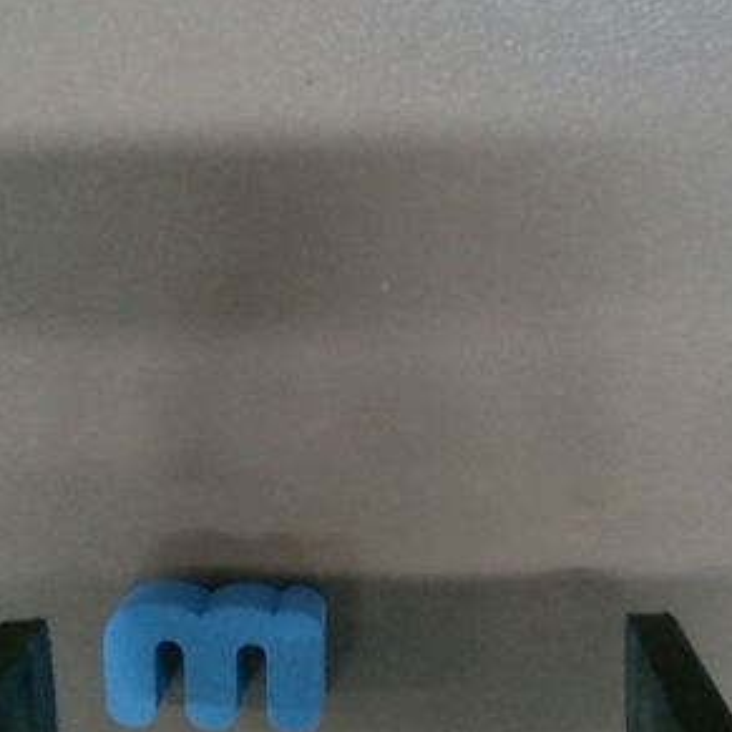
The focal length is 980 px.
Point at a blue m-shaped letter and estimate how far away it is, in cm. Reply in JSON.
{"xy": [217, 657], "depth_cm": 15.7}
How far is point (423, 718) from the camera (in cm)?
17.0
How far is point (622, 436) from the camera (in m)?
0.158
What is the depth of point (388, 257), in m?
0.153
